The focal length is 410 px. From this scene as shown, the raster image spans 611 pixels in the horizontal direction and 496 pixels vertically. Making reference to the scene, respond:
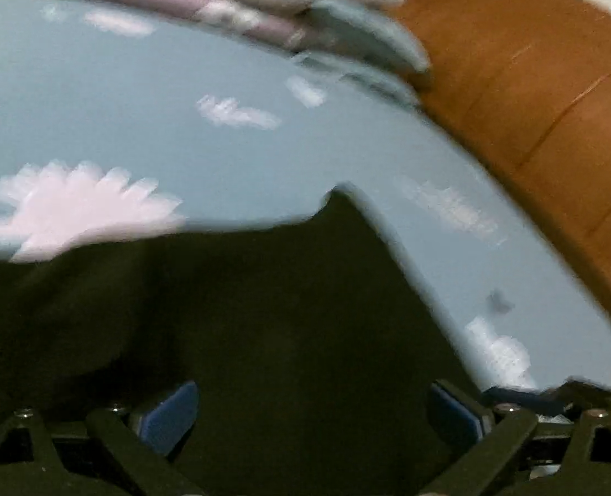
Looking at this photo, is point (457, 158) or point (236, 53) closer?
point (236, 53)

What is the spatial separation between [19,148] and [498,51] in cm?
124.3

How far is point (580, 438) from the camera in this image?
69 mm

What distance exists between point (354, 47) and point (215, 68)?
0.614 metres

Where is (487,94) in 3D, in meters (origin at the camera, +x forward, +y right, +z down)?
(1.037, 0.516, -0.453)

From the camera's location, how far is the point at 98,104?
1.231 ft

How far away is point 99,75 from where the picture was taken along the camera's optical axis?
43.3cm

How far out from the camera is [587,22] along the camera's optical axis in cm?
84.4

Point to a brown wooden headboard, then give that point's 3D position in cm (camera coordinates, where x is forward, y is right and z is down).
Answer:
(604, 147), at (73.1, 67.7, -24.8)

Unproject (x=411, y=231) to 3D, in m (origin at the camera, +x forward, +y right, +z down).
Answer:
(0.476, 0.126, -0.021)

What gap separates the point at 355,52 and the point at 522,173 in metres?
0.592

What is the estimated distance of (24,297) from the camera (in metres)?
0.161

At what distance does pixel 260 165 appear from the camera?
1.390 ft

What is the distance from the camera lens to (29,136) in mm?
283

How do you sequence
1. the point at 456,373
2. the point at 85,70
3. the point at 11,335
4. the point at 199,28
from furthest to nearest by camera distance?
the point at 199,28
the point at 85,70
the point at 456,373
the point at 11,335

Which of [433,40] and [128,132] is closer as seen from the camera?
[128,132]

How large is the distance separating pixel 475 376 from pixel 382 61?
1081 mm

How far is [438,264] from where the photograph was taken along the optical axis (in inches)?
17.51
